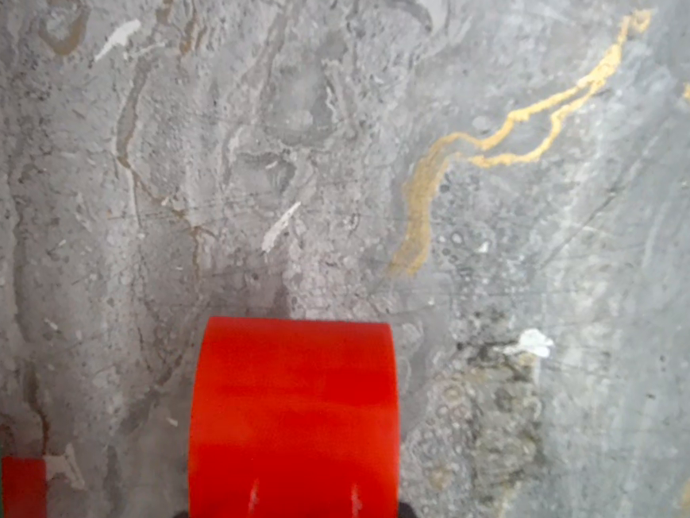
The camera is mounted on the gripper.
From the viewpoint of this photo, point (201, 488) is 8 cm away.
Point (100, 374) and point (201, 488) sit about 6 cm from each other.
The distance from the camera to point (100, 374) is 13 cm.
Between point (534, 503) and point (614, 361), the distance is 4 cm.
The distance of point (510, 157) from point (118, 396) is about 11 cm.
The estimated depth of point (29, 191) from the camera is 12 cm.
